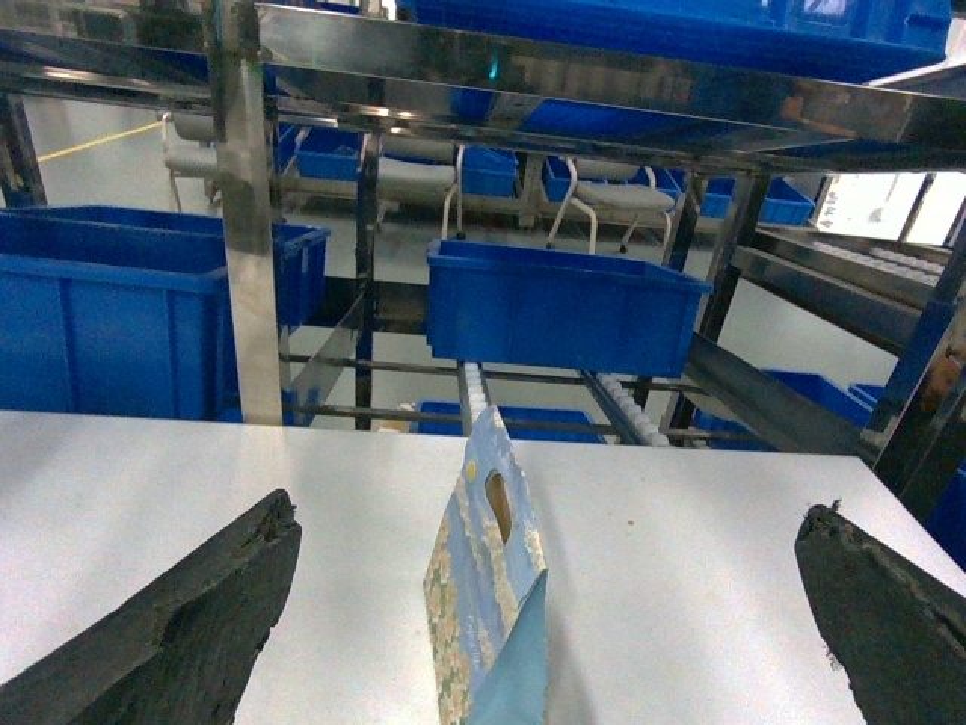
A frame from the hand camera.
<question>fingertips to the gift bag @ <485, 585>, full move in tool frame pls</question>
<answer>0.6 inches to the left / 6.9 inches down / 5.4 inches forward</answer>
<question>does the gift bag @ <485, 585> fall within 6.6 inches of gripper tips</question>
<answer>No</answer>
